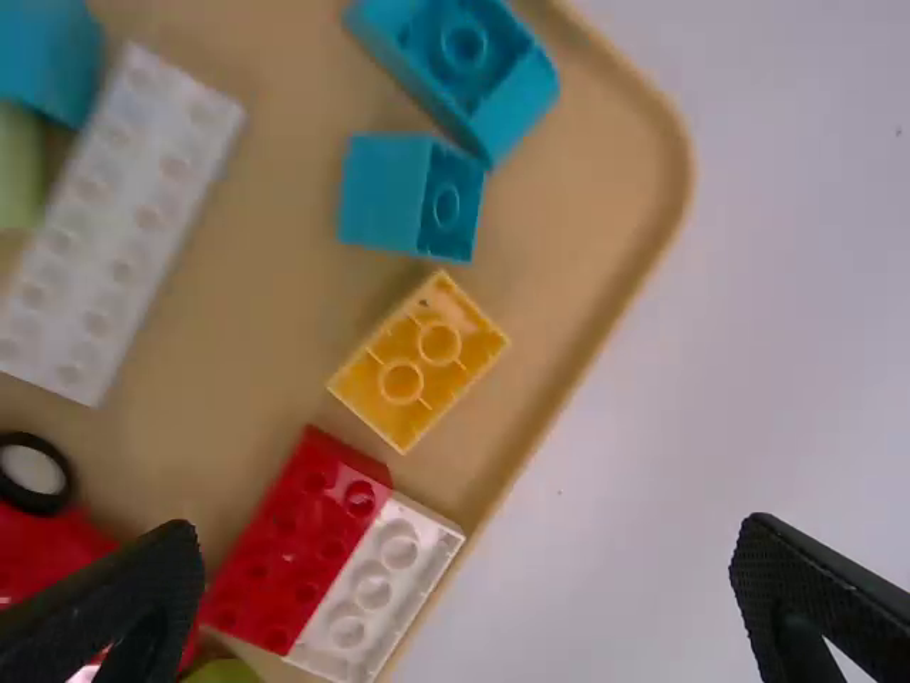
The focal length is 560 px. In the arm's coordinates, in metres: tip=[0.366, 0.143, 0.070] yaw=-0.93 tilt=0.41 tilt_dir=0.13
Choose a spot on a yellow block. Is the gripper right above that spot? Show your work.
Yellow block: at (437, 345)
Going straight down, the gripper lands at: (415, 434)
Gap right in the image ~ 0.007 m
Gap up in the image ~ 0.027 m
Image right, in the arm's axes = (cos(yaw), sin(yaw)) = (cos(-0.93), sin(-0.93)) = (0.598, -0.802)
Image up, in the arm's axes = (-sin(yaw), cos(yaw)) = (0.802, 0.598)
Move = gap right * image right + gap up * image up = 0.007 * (0.598, -0.802) + 0.027 * (0.802, 0.598) = (0.026, 0.011) m
Target = tip + move = (0.366, 0.143) + (0.026, 0.011) = (0.392, 0.154) m
Distance to move = sqrt(0.026**2 + 0.011**2) = 0.028 m
Lined up (within 0.02 m)? 0.028 >= 0.02, so no
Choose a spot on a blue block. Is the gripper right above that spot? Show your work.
Blue block: at (413, 191)
Going straight down, the gripper lands at: (415, 434)
Gap right in the image ~ -0.001 m
Gap up in the image ~ 0.071 m
Image right, in the arm's axes = (cos(yaw), sin(yaw)) = (cos(-0.93), sin(-0.93)) = (0.598, -0.802)
Image up, in the arm's axes = (-sin(yaw), cos(yaw)) = (0.802, 0.598)
Move = gap right * image right + gap up * image up = -0.001 * (0.598, -0.802) + 0.071 * (0.802, 0.598) = (0.056, 0.043) m
Target = tip + move = (0.366, 0.143) + (0.056, 0.043) = (0.422, 0.186) m
Distance to move = sqrt(0.056**2 + 0.043**2) = 0.071 m
Lined up (within 0.02 m)? 0.071 >= 0.02, so no
